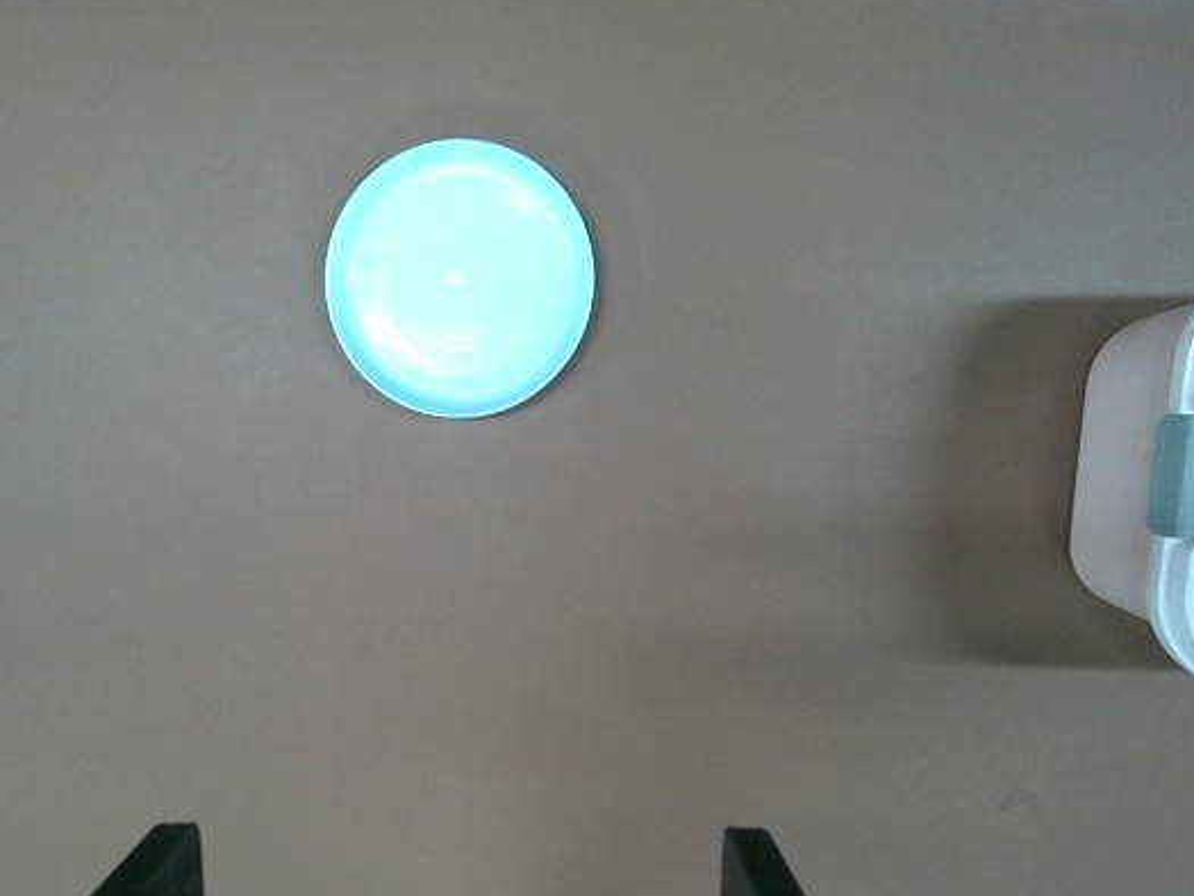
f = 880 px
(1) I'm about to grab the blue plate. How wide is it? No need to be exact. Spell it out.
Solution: one hundred eighty-three millimetres
